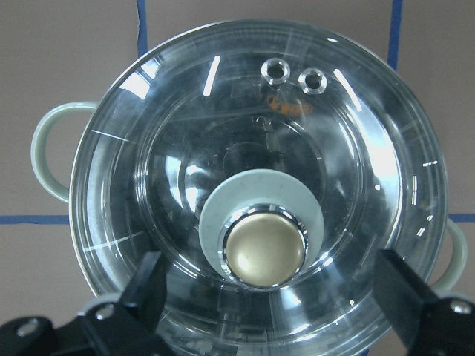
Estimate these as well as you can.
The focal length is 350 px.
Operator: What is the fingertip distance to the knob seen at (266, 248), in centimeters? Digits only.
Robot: 0.6
